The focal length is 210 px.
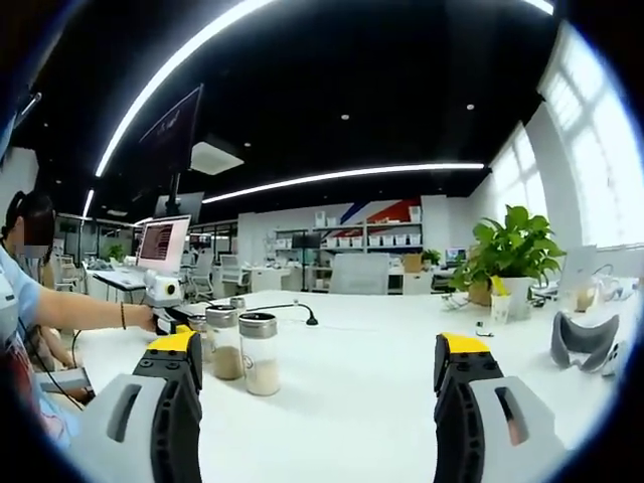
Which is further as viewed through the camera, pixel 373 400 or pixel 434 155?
pixel 434 155

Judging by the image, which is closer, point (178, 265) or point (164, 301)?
point (164, 301)

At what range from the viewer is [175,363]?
2.70 inches

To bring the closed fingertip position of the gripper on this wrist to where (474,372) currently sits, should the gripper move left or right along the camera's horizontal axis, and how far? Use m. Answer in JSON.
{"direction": "right", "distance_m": 0.054}

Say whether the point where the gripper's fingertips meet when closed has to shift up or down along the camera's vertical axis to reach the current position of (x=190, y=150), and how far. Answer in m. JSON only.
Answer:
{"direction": "up", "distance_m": 0.362}

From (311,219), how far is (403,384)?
217.34 inches

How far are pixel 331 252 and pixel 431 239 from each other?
2.62 meters

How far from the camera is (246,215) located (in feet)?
19.07

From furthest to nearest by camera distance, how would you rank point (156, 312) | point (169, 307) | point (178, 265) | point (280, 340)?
point (178, 265) → point (280, 340) → point (169, 307) → point (156, 312)

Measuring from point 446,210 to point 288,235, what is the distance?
4201mm

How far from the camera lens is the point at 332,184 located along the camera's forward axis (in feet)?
16.48

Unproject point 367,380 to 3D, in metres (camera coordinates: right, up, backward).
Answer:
(0.079, -0.232, -0.289)

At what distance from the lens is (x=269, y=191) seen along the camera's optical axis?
5.17 meters

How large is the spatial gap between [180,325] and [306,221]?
5.44 meters

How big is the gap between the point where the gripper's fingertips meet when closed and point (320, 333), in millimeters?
457

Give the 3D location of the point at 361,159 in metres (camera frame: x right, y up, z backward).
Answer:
(0.782, 1.518, -3.718)

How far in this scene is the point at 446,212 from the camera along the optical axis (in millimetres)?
4644

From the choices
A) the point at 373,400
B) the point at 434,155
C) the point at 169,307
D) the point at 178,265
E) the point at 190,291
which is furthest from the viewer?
the point at 434,155

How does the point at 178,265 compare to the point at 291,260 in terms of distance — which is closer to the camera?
the point at 178,265

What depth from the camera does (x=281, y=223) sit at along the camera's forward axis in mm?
5738

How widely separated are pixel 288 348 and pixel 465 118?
11.150 ft

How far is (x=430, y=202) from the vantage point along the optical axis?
4835 mm

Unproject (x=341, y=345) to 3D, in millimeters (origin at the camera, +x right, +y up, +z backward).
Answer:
(51, -246, -454)

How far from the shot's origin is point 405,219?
505.0 centimetres

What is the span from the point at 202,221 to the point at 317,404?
669.7cm

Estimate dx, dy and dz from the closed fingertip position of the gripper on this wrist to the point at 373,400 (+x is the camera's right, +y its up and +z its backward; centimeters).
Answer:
(6.5, -17.2, -10.3)

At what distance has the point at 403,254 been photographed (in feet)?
15.96
